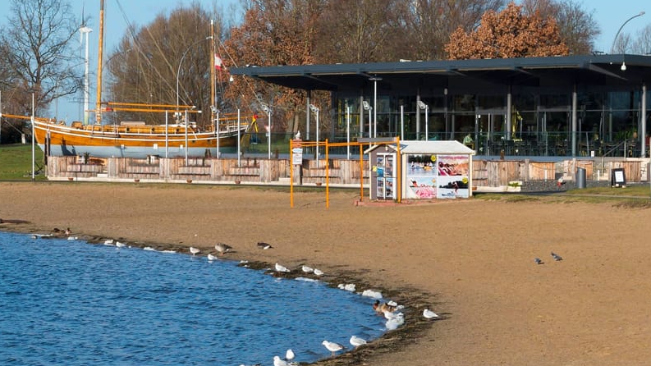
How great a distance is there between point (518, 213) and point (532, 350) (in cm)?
2377

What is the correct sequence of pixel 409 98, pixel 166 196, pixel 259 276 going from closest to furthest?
pixel 259 276, pixel 166 196, pixel 409 98

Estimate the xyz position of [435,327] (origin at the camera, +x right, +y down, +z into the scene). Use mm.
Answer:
(1994, 2621, 23872)

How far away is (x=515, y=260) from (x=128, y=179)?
42.1 m

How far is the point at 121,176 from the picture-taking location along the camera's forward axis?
72702 millimetres

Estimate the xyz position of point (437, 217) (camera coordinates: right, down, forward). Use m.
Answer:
(3.88, 1.17, 45.31)

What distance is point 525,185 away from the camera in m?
55.0

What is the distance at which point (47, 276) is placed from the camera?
1412 inches

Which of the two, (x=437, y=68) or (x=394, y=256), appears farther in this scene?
(x=437, y=68)

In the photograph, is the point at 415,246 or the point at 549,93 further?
the point at 549,93

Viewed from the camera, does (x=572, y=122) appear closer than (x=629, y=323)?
No

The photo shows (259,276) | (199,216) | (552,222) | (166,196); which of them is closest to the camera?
(259,276)

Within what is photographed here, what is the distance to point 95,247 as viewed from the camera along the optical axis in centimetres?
4429

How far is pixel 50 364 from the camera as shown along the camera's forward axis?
22.1 m

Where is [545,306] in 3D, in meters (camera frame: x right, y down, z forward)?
(4.28, 2.40, 25.59)

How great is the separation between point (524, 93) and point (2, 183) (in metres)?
29.7

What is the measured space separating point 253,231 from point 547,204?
408 inches

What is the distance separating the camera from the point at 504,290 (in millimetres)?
28264

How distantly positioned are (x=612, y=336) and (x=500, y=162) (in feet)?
131

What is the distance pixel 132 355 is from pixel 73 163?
54238 mm

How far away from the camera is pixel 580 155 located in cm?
6695

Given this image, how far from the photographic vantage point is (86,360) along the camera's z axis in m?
22.5

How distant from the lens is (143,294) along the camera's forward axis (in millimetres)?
31353
